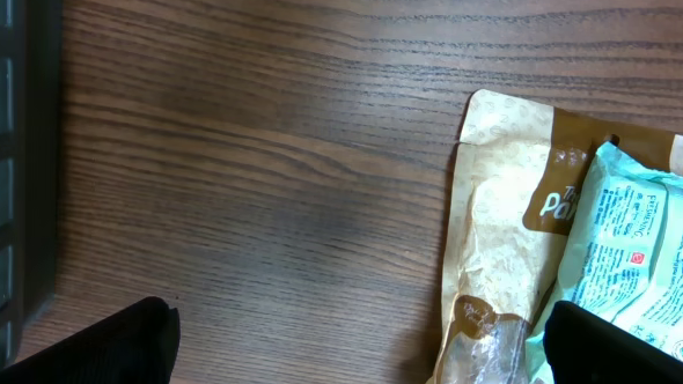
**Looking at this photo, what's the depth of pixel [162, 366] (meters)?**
0.094 m

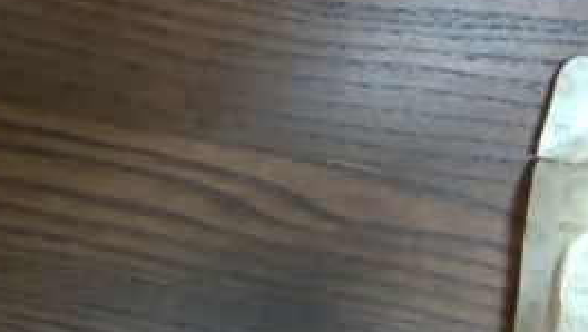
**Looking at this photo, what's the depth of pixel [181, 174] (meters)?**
0.193 m

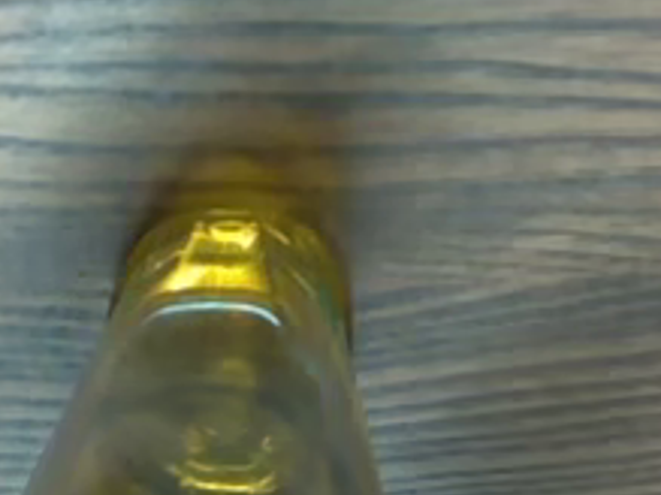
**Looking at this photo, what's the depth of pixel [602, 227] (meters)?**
0.192 m

